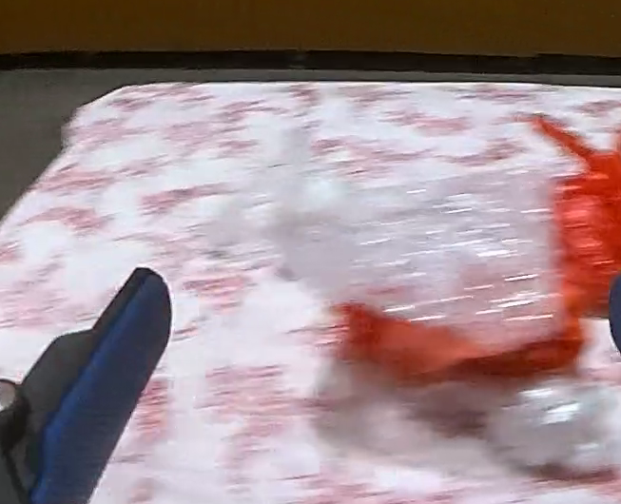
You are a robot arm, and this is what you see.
* **depth at the table at (205, 450):** 9.7 inches
* **the surface at (56, 184) z distance from camera:** 16.3 inches
* **the surface at (441, 254) distance from lens:** 13.2 inches
* **depth reading for the surface at (40, 48):** 70.6 inches
* **real distance the table at (205, 450) to the surface at (543, 354):** 5.9 inches
* **larger camera distance the surface at (372, 421) or the surface at (219, 278):** the surface at (219, 278)
* **farther target (the surface at (543, 354), the surface at (82, 444)):** the surface at (543, 354)
